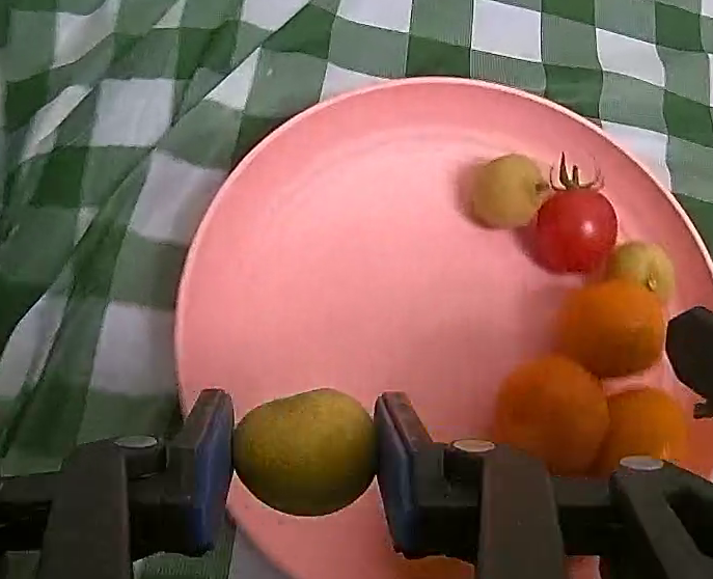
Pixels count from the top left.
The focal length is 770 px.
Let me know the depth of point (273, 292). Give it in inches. approx. 10.3 in
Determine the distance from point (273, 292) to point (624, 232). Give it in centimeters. approx. 13.6 cm
